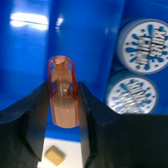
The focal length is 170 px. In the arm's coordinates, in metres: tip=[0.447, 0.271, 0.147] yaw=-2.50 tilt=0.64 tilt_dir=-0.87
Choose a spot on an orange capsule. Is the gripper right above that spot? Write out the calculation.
Orange capsule: pixel (62, 90)
Spot straight below the gripper: (63, 85)
Offset right in the image: about 0.000 m
Offset up in the image: about 0.000 m
Image right, in the arm's axes = (cos(yaw), sin(yaw)) = (cos(-2.50), sin(-2.50)) = (-0.801, -0.598)
Image up, in the arm's axes = (-sin(yaw), cos(yaw)) = (0.598, -0.801)
Move = offset right * image right + offset up * image up = 0.000 * (-0.801, -0.598) + 0.000 * (0.598, -0.801) = (0.000, 0.000) m
Target = tip + move = (0.447, 0.271) + (0.000, 0.000) = (0.447, 0.271) m
Length of the move = sqrt(0.000^2 + 0.000^2) = 0.000 m
Lined up (within 0.02 m)? 0.000 < 0.02, so yes
